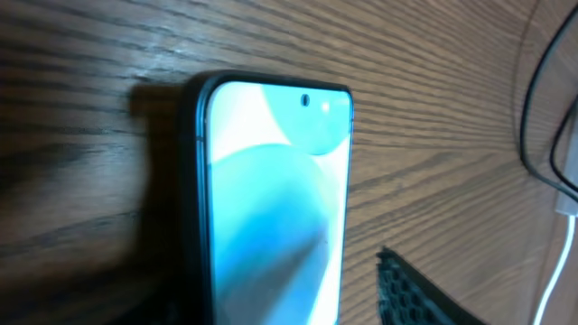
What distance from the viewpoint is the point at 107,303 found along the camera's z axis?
0.081 meters

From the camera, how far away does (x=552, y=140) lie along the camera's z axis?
31.3 cm

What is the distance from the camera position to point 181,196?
0.270 feet

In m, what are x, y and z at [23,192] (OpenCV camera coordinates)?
(-0.061, 0.007, 0.066)

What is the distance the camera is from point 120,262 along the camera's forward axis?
0.081 m

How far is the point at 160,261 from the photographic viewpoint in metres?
0.087

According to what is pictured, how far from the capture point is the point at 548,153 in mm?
315

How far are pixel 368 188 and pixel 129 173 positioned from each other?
0.101 meters

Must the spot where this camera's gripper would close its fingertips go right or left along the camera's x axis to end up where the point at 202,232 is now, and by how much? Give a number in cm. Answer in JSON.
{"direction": "left", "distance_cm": 2.1}

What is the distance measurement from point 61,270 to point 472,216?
24.7cm

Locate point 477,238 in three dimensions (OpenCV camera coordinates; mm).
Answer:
(152, 61, 235)

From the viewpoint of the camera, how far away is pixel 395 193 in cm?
15.4

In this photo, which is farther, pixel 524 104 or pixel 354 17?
pixel 524 104

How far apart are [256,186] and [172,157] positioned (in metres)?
0.026

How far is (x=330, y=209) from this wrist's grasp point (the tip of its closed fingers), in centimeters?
2.6

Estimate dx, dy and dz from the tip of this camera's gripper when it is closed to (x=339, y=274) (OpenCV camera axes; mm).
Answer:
(21, 11, 23)

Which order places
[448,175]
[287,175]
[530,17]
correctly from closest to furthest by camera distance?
[287,175], [448,175], [530,17]

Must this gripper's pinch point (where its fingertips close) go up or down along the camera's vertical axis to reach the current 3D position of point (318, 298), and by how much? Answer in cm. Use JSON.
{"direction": "down", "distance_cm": 1.7}

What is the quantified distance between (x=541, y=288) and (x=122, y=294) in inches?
21.29

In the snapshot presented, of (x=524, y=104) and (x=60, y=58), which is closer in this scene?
(x=60, y=58)

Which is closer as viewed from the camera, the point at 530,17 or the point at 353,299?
the point at 353,299

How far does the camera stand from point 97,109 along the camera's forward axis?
0.071m

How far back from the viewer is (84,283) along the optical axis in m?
0.077

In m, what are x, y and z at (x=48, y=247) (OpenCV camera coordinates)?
(-0.059, 0.021, 0.071)

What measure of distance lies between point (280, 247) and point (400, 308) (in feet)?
0.125

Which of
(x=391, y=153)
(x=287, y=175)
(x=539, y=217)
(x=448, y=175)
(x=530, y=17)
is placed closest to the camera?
(x=287, y=175)

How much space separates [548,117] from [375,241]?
27.3cm
